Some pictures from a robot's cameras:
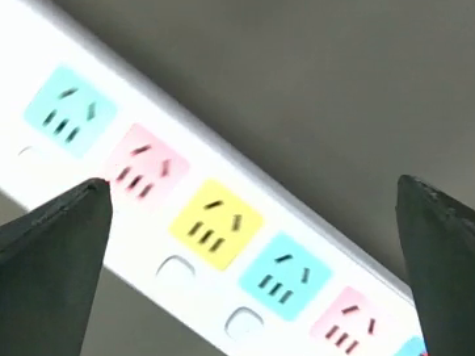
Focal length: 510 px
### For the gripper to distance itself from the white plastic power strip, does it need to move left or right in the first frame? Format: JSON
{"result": "right"}

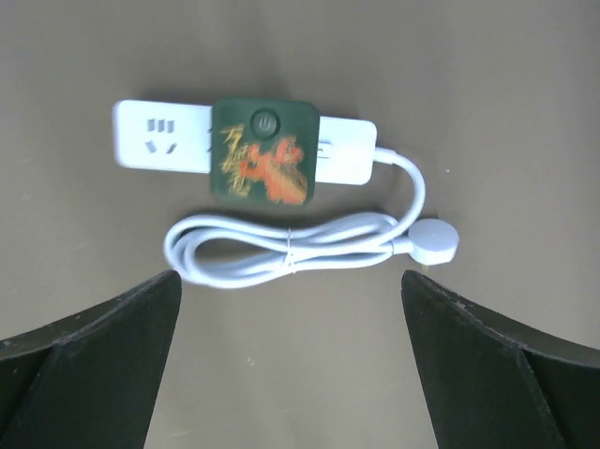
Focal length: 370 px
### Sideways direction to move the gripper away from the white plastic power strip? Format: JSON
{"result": "right"}

